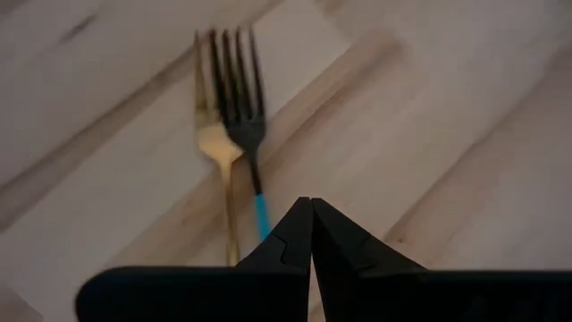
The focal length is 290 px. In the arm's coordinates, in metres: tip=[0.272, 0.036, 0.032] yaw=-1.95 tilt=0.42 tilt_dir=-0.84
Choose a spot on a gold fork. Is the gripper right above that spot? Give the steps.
Gold fork: pixel (218, 142)
Going straight down, the gripper lands at: (290, 201)
Offset right in the picture ≈ -0.038 m
Offset up in the picture ≈ 0.030 m
Picture right, in the arm's axes = (cos(yaw), sin(yaw)) = (cos(-1.95), sin(-1.95)) = (-0.370, -0.929)
Picture up, in the arm's axes = (-sin(yaw), cos(yaw)) = (0.929, -0.370)
Move = offset right · picture right + offset up · picture up = -0.038 · (-0.370, -0.929) + 0.030 · (0.929, -0.370) = (0.042, 0.024) m
Goal = tip + move = (0.272, 0.036) + (0.042, 0.024) = (0.314, 0.060) m
Distance to move = √(0.042² + 0.024²) = 0.048 m
Lined up (within 0.02 m)? 0.048 ≥ 0.02, so no
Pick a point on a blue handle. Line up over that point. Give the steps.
Blue handle: pixel (262, 216)
Going straight down, the gripper lands at: (290, 201)
Offset right in the picture ≈ -0.015 m
Offset up in the picture ≈ -0.007 m
Picture right, in the arm's axes = (cos(yaw), sin(yaw)) = (cos(-1.95), sin(-1.95)) = (-0.370, -0.929)
Picture up, in the arm's axes = (-sin(yaw), cos(yaw)) = (0.929, -0.370)
Move = offset right · picture right + offset up · picture up = -0.015 · (-0.370, -0.929) + (-0.007) · (0.929, -0.370) = (-0.001, 0.017) m
Goal = tip + move = (0.272, 0.036) + (-0.001, 0.017) = (0.271, 0.053) m
Distance to move = √((-0.001)² + 0.017²) = 0.017 m
Lined up before moving (within 0.02 m)? 0.017 < 0.02, so yes
